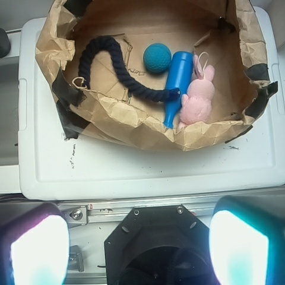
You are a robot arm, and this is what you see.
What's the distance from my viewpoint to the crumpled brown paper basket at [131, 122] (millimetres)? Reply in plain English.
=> Looking through the camera, the crumpled brown paper basket at [131, 122] is about 197 mm away.
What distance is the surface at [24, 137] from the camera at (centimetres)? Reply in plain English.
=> The camera sees the surface at [24, 137] at a depth of 30.5 cm.
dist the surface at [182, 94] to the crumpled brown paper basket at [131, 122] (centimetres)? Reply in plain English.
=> The surface at [182, 94] and the crumpled brown paper basket at [131, 122] are 13.2 cm apart.
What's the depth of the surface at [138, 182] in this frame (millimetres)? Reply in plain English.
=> The surface at [138, 182] has a depth from the camera of 301 mm.
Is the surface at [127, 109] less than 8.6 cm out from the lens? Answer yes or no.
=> No
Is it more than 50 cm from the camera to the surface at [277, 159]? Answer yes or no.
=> No
